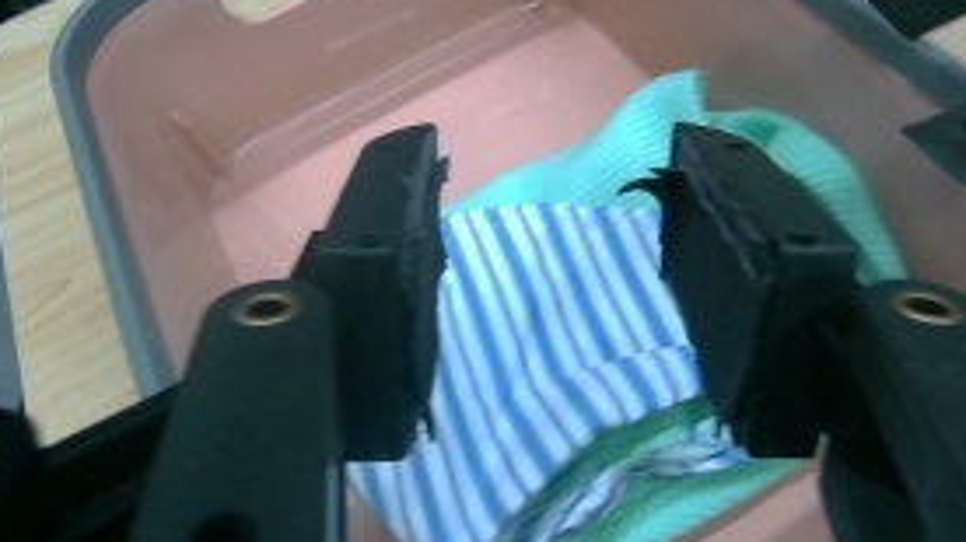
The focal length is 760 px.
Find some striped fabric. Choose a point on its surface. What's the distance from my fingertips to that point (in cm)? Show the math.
Where the fingertips would meet: at (569, 243), depth ≈ 11.2 cm
Striped fabric: at (565, 347), depth ≈ 21.6 cm
Ahead = object depth - fingertip depth = 21.6 - 11.2 = 10.4 cm
Right of the fingertips ≈ 0.9 cm
Down from the fingertips ≈ 3.6 cm
Distance = sqrt(ahead^2 + right^2 + down^2) = sqrt(10.4^2 + 0.9^2 + 3.6^2) = 11.0 cm
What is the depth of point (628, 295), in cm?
22.3
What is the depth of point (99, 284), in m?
0.284
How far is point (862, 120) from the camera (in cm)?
20.3
